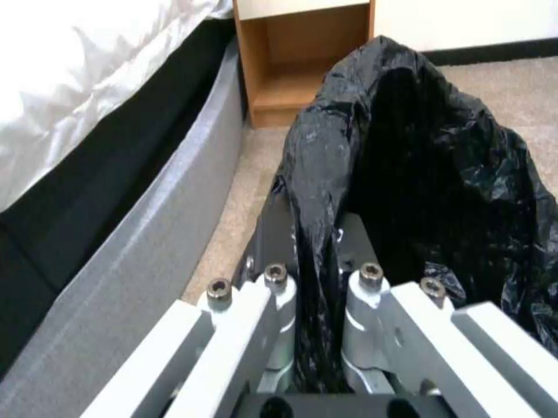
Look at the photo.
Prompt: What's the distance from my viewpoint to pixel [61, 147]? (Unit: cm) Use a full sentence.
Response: Seen from the camera, pixel [61, 147] lies at a depth of 36.3 cm.

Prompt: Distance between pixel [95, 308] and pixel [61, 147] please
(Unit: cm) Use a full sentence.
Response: Measured point to point, pixel [95, 308] and pixel [61, 147] are 18.3 cm apart.

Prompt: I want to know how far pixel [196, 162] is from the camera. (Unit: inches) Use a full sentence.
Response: The depth of pixel [196, 162] is 24.6 in.

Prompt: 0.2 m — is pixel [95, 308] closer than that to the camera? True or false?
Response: False.

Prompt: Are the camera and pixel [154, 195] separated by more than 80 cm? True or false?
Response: False.

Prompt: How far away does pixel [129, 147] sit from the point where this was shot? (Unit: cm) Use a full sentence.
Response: Pixel [129, 147] lies at roughly 50.6 cm from the camera.

